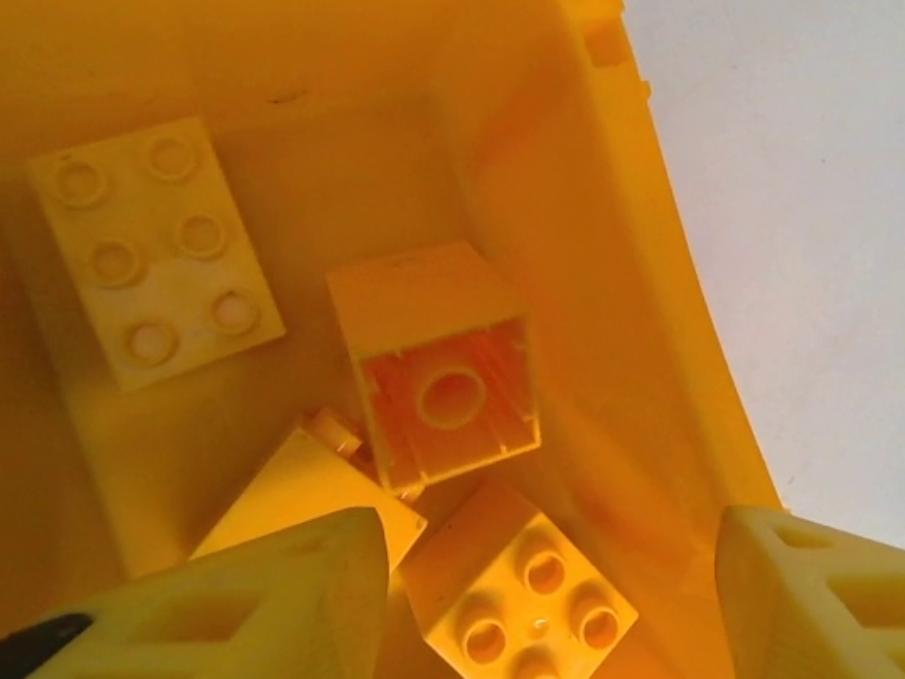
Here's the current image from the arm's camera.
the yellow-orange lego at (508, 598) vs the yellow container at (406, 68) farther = yellow container
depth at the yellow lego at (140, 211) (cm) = 12.7
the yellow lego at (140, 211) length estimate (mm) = 46
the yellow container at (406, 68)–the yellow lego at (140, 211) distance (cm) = 6.2
